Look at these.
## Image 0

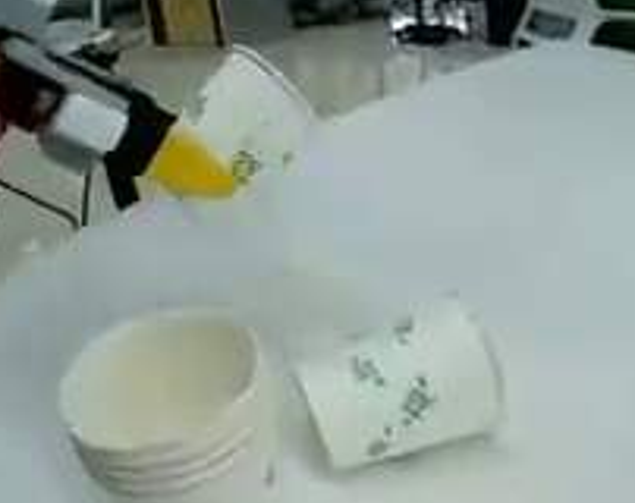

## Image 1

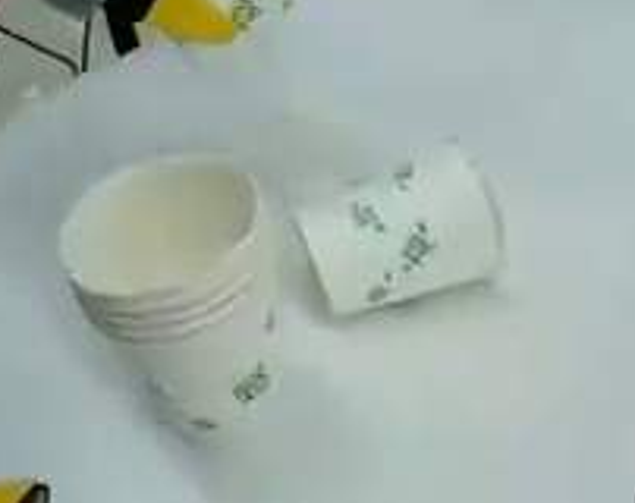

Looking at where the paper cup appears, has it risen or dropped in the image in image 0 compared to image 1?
Dropped

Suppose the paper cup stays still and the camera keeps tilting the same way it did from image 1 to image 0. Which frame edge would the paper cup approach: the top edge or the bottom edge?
The bottom edge

